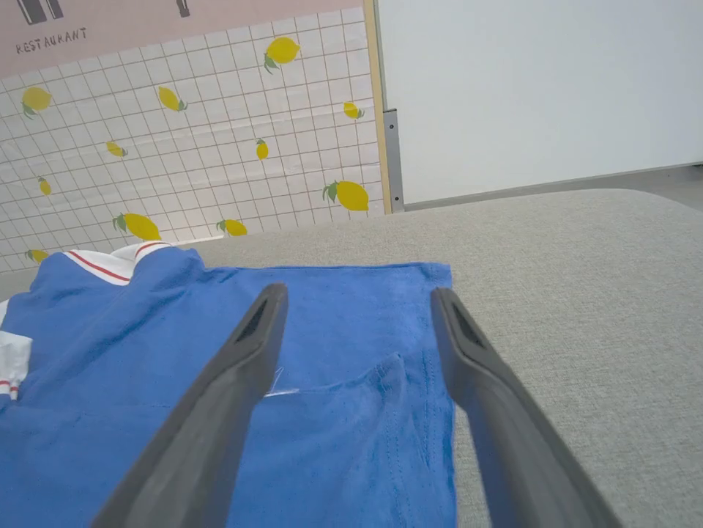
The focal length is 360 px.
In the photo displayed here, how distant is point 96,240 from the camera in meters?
0.949

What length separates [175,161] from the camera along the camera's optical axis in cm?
84.8

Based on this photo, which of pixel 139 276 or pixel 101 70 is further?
pixel 101 70

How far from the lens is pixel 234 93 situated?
77.3 cm

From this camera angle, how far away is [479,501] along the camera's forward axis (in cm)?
17.3

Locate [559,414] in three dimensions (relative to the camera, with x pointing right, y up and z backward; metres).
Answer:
(0.116, -0.084, -0.201)

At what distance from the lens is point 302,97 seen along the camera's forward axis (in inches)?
30.77

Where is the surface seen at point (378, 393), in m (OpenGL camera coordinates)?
(0.016, -0.078, -0.218)

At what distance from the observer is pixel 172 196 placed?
0.892 metres

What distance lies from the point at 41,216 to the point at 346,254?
97.9cm

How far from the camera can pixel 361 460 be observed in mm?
180

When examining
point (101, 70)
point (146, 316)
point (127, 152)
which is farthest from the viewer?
point (127, 152)

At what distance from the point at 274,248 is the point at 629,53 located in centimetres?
108.1

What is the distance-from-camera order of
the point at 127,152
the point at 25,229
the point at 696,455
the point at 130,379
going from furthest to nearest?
1. the point at 25,229
2. the point at 127,152
3. the point at 130,379
4. the point at 696,455

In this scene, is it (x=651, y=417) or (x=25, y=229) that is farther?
(x=25, y=229)

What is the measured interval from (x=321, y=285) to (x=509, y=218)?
22.9 centimetres

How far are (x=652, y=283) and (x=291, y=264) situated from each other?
0.309 m

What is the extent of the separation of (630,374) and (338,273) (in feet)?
0.730

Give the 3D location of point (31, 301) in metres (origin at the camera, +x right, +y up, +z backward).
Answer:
(-0.312, -0.036, -0.337)

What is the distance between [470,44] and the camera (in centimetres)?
88.9

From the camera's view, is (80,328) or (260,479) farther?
(80,328)

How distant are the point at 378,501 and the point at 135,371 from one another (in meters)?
0.193

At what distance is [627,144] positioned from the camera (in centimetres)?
103.3
